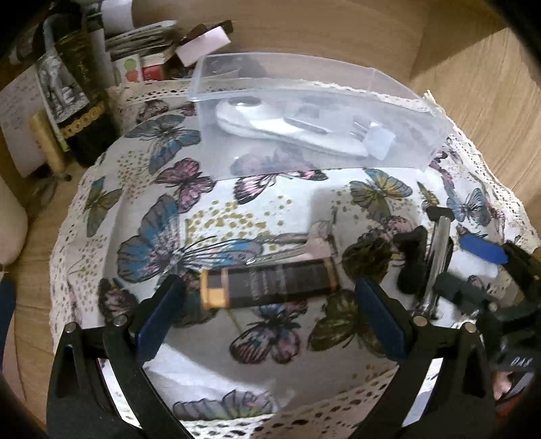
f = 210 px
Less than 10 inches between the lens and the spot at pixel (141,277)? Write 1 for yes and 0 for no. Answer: 1
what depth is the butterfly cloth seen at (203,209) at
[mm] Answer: Close to 139 millimetres.
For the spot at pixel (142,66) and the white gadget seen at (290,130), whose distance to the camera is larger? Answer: Farther: the spot at pixel (142,66)
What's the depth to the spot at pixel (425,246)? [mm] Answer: I'd say 123 millimetres.
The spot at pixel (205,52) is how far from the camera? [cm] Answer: About 20.1 centimetres.
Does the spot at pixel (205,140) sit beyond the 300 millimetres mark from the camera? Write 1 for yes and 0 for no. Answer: 0
